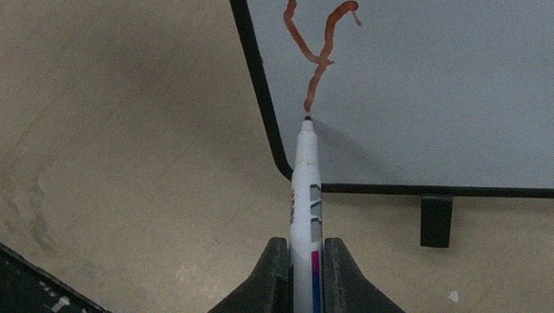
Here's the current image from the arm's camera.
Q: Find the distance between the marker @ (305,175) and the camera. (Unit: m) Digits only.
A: 0.160
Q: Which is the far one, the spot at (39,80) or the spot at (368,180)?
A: spot at (39,80)
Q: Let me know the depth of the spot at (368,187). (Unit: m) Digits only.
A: 0.213
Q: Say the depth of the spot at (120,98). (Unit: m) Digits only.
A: 0.280
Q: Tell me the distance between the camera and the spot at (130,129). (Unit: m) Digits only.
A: 0.276
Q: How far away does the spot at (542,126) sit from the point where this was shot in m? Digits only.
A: 0.171
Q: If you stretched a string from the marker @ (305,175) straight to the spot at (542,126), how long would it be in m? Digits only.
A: 0.090
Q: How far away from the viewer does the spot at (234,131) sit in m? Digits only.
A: 0.261
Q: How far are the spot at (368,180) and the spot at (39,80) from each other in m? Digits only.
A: 0.204
